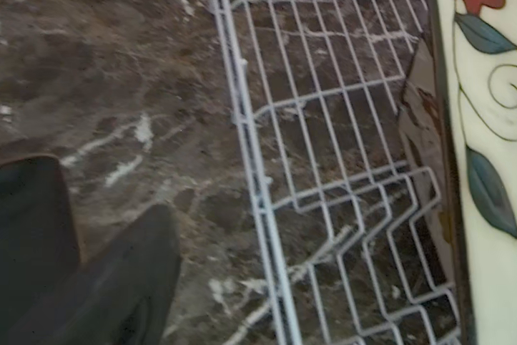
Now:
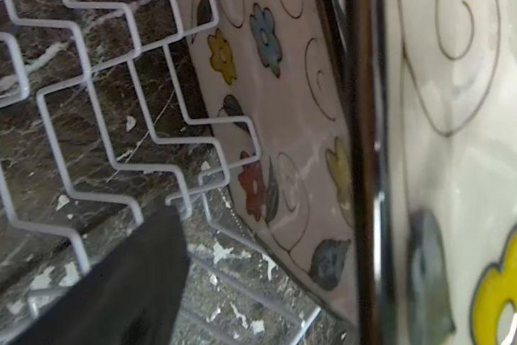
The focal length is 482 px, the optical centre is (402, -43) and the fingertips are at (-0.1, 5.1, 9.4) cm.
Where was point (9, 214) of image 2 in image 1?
out of view
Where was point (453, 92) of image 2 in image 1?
[507, 122]
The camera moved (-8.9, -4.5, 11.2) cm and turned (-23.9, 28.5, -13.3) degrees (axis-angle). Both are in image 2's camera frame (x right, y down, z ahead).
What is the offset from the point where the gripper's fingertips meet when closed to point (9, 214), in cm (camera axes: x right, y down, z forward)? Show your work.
In image 1: out of view, so can't triangulate
Depth ≈ 24.6 cm
Right of the camera ≈ -20.1 cm
Down from the camera ≈ 12.3 cm
Offset = (right, down, depth) - fingertips = (-20.1, 12.3, 24.6) - (-0.1, 5.1, 9.4) = (-20.0, 7.2, 15.2) cm
Between the fingers? no
